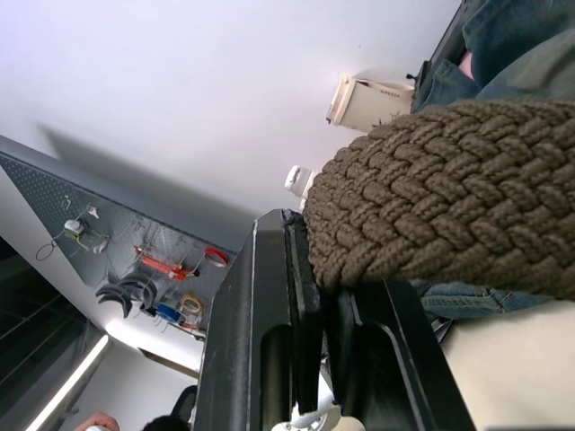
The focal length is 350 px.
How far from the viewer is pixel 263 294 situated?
59 mm

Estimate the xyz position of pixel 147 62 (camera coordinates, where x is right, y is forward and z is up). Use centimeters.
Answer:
(-33.8, 84.9, 36.6)

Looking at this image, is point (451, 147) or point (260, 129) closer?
point (451, 147)

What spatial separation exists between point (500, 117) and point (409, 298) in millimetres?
36

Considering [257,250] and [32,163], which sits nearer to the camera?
[257,250]

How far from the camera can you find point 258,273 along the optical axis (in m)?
0.062

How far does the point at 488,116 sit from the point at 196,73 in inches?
34.11

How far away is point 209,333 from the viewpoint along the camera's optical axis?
0.061 metres

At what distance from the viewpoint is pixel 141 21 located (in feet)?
2.597

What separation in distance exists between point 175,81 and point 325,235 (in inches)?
35.50

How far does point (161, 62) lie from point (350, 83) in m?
0.464

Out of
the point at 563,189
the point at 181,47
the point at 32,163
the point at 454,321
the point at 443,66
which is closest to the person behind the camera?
the point at 563,189

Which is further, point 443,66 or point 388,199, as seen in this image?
point 443,66

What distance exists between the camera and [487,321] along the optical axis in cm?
30.2

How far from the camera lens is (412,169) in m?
0.062

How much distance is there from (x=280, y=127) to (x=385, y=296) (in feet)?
2.703

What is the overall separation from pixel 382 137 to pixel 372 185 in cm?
1.1

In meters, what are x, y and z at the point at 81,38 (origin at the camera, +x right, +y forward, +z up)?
(-0.507, 0.856, 0.431)

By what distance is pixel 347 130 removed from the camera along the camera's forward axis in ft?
2.605

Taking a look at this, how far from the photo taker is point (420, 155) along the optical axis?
62 mm

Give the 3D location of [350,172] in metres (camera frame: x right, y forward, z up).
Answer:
(0.013, 0.069, 0.008)

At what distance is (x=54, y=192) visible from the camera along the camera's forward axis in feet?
3.979

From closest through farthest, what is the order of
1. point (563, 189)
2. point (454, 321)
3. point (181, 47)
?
1. point (563, 189)
2. point (454, 321)
3. point (181, 47)
